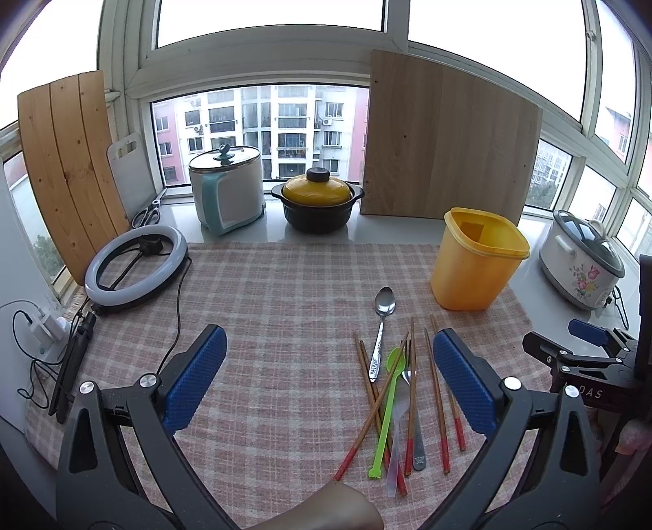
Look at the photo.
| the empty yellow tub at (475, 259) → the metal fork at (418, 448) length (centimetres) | 26 |
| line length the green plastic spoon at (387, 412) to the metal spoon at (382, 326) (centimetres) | 13 |
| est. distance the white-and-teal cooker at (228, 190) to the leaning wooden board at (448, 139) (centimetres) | 52 |
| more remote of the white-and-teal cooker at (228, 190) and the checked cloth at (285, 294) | white-and-teal cooker |
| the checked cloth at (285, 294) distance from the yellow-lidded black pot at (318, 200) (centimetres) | 20 |
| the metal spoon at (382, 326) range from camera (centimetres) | 35 |
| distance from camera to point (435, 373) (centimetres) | 29 |
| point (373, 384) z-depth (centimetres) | 28 |
